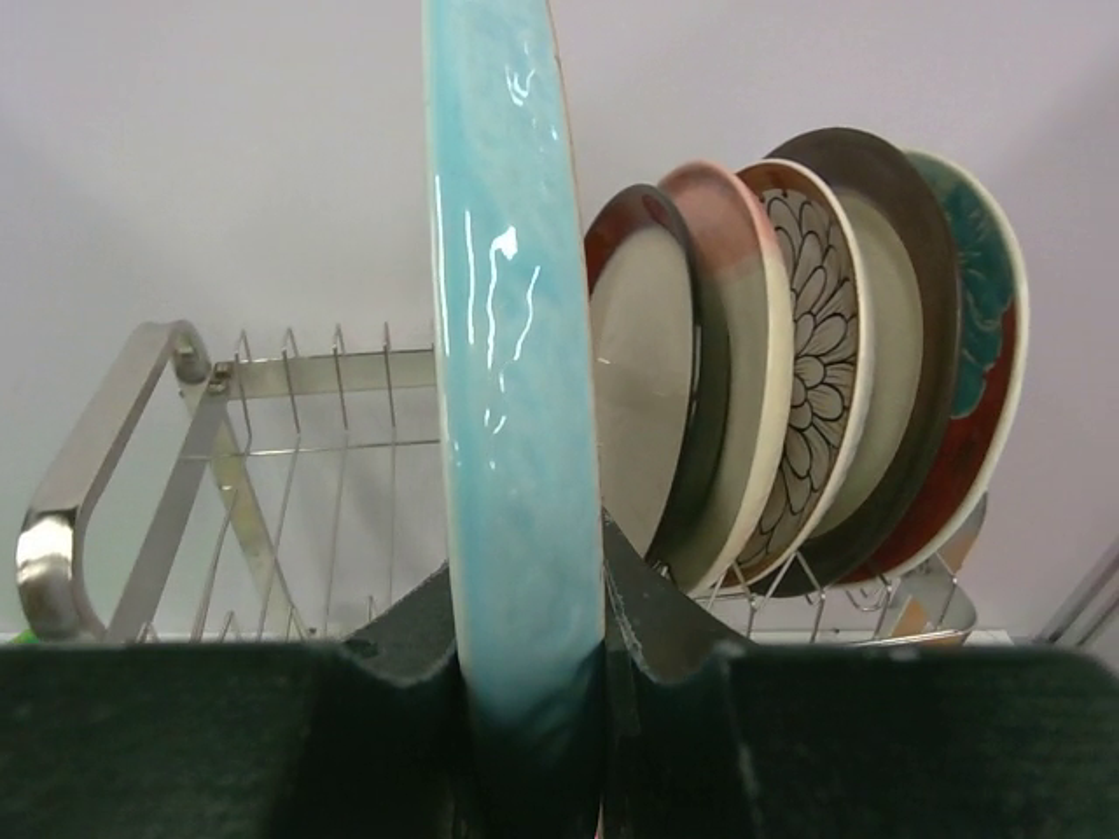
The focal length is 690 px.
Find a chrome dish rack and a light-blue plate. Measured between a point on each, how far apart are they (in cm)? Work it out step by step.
Chrome dish rack: pixel (355, 567), depth ~ 63.9 cm
Light-blue plate: pixel (511, 275), depth ~ 7.4 cm
Gap in the image plane ~ 23.8 cm
Depth gap = 63.9 - 7.4 = 56.5 cm
Distance = sqrt(gap in the image plane**2 + depth gap**2) = sqrt(23.8**2 + 56.5**2) = 61.3 cm
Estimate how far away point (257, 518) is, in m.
0.495
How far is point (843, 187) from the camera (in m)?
0.298
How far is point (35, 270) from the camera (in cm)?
43.5
